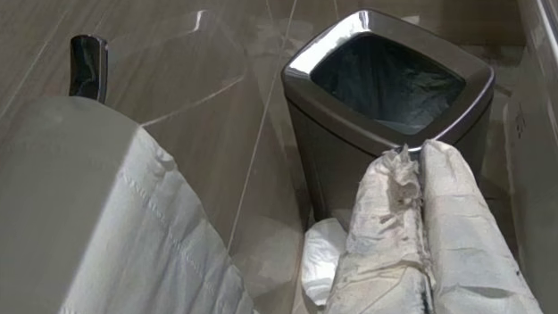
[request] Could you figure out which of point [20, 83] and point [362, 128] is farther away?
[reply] Point [362, 128].
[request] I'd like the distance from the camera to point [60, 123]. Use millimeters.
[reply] 228 mm.
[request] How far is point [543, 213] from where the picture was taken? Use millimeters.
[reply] 689 mm.
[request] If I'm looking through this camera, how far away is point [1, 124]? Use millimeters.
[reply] 300 mm.
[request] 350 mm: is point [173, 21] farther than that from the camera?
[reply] Yes.
